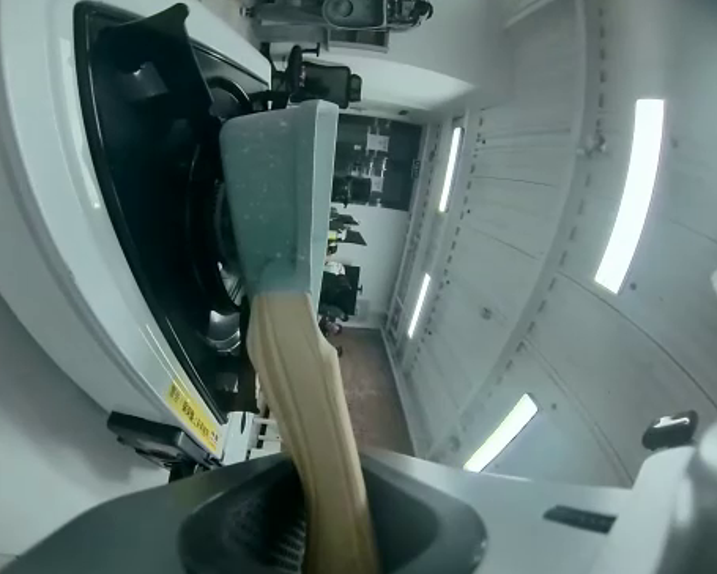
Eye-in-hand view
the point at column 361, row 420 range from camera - 3234 mm
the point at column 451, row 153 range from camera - 3094 mm
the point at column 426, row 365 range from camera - 3943 mm
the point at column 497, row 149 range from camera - 2756 mm
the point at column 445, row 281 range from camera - 3858 mm
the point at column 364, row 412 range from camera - 3350 mm
